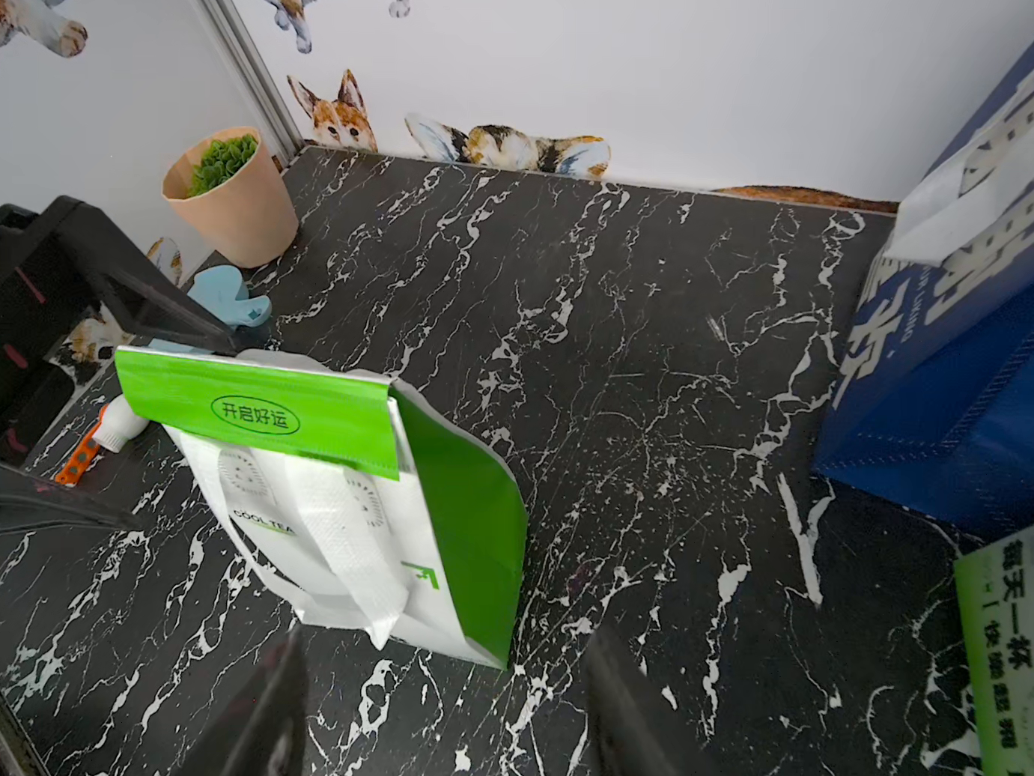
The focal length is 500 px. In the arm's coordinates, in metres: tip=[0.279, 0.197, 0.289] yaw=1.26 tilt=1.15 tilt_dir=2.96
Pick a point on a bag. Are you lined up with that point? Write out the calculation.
Bag: pixel (375, 504)
Where the gripper would land, going straight down: (580, 749)
Error right in the picture ≈ -0.045 m
Error up in the picture ≈ 0.057 m
Picture right, in the arm's axes = (cos(yaw), sin(yaw)) = (cos(1.26), sin(1.26)) = (0.306, 0.952)
Picture up, in the arm's axes = (-sin(yaw), cos(yaw)) = (-0.952, 0.306)
Move = error right × picture right + error up × picture up = -0.045 × (0.306, 0.952) + 0.057 × (-0.952, 0.306) = (-0.068, -0.025) m
Goal = tip + move = (0.279, 0.197) + (-0.068, -0.025) = (0.211, 0.172) m
Length of the move = √((-0.068)² + (-0.025)²) = 0.072 m
Lined up (within 0.02 m)? 0.072 ≥ 0.02, so no
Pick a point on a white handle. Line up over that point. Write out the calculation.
White handle: pixel (914, 242)
Where the gripper would land, going straight down: (580, 749)
Error right in the picture ≈ 0.212 m
Error up in the picture ≈ 0.190 m
Picture right, in the arm's axes = (cos(yaw), sin(yaw)) = (cos(1.26), sin(1.26)) = (0.306, 0.952)
Picture up, in the arm's axes = (-sin(yaw), cos(yaw)) = (-0.952, 0.306)
Move = error right × picture right + error up × picture up = 0.212 × (0.306, 0.952) + 0.190 × (-0.952, 0.306) = (-0.116, 0.260) m
Goal = tip + move = (0.279, 0.197) + (-0.116, 0.260) = (0.163, 0.457) m
Length of the move = √((-0.116)² + 0.260²) = 0.285 m
Lined up already (within 0.02 m)? 0.285 ≥ 0.02, so no
